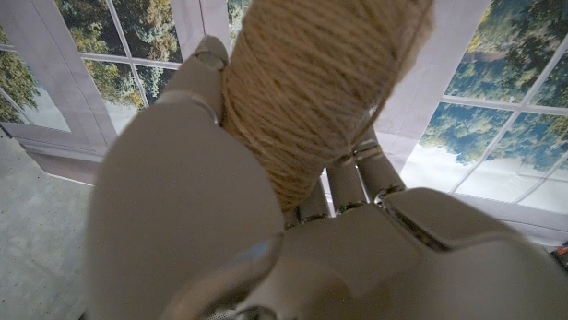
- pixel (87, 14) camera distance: 38 cm
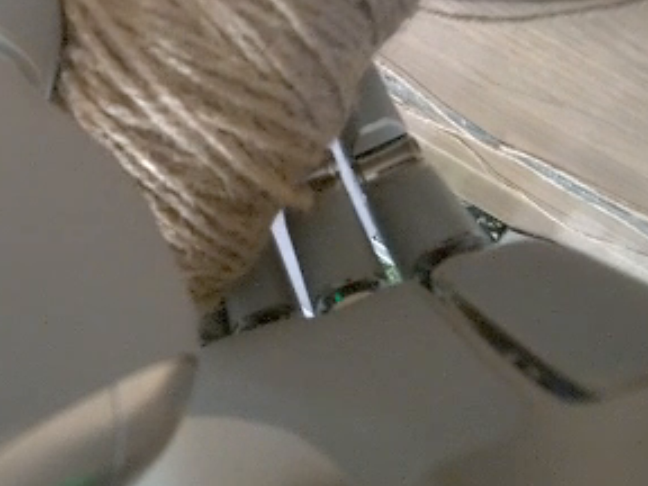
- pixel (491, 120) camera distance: 27 cm
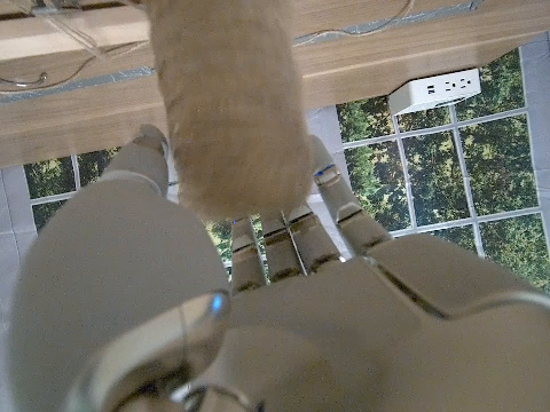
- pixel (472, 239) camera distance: 63 cm
